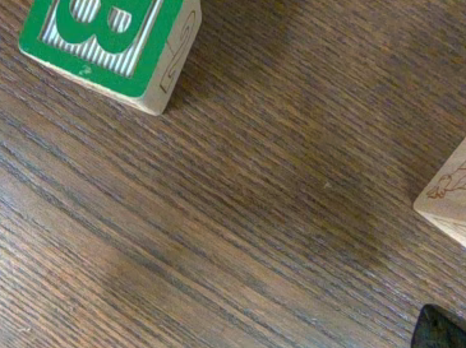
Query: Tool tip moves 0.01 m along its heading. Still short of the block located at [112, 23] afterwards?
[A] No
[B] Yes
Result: B
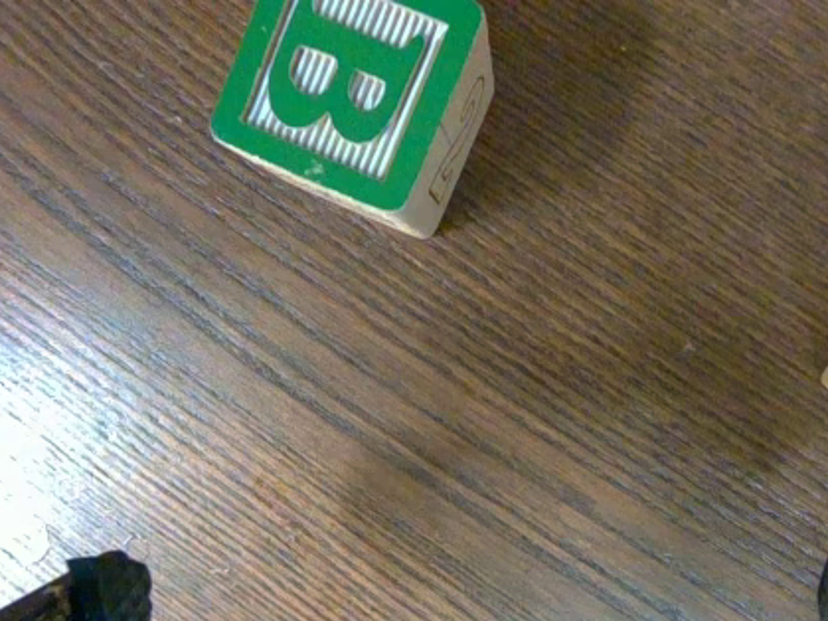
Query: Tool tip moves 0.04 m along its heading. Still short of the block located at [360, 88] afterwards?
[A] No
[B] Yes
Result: A
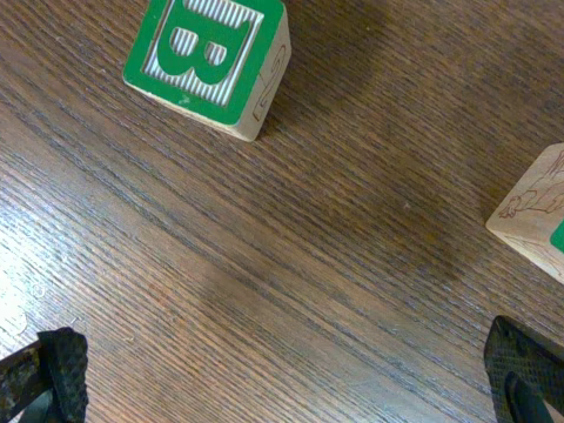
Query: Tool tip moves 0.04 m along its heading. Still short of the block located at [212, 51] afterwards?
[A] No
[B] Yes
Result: A
